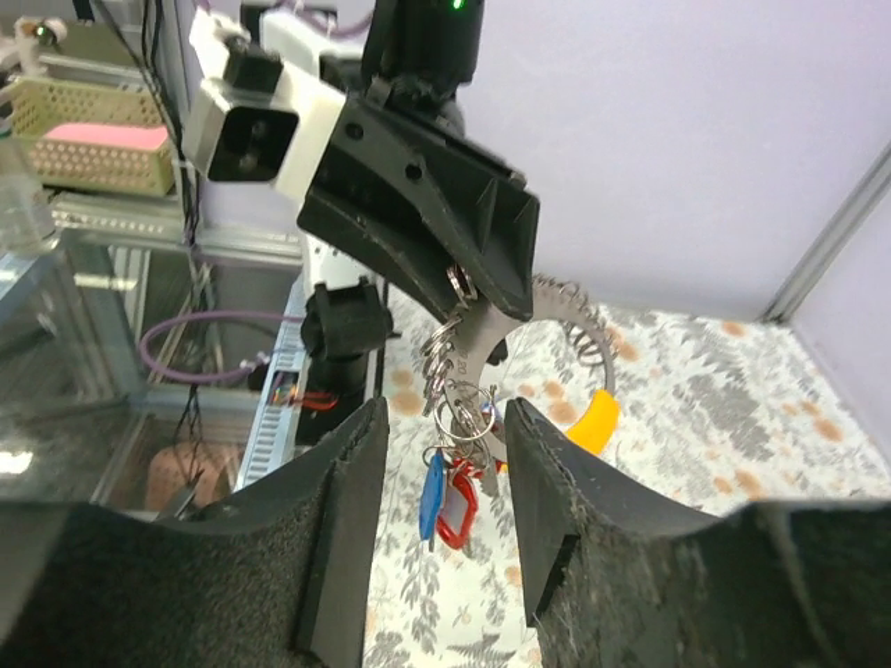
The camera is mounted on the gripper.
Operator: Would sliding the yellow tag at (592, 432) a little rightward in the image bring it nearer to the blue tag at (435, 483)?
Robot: no
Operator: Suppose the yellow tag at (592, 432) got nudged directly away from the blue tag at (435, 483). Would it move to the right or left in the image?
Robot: right
